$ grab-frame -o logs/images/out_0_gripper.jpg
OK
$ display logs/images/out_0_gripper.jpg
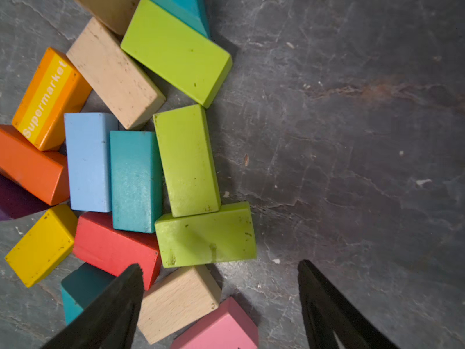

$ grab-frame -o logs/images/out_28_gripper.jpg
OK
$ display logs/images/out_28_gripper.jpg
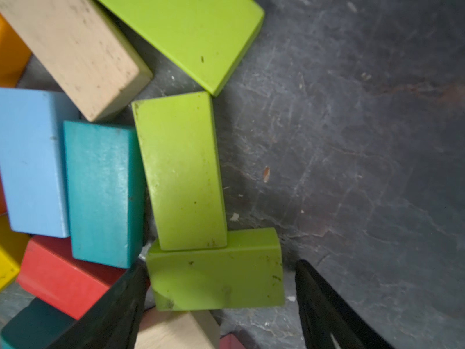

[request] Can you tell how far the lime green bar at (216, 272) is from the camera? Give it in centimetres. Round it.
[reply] about 9 centimetres
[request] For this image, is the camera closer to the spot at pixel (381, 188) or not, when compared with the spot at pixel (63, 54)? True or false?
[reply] false
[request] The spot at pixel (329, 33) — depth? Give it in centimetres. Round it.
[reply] about 8 centimetres
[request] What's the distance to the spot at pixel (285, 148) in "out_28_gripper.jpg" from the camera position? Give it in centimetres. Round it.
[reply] about 9 centimetres
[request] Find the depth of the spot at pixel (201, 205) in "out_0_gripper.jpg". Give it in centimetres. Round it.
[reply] about 12 centimetres
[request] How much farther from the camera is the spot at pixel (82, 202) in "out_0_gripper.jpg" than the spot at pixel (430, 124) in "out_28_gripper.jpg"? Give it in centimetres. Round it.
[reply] 4 centimetres
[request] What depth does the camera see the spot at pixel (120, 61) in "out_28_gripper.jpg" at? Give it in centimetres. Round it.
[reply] about 7 centimetres
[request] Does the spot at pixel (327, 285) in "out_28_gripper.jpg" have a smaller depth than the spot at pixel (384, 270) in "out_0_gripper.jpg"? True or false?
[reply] true
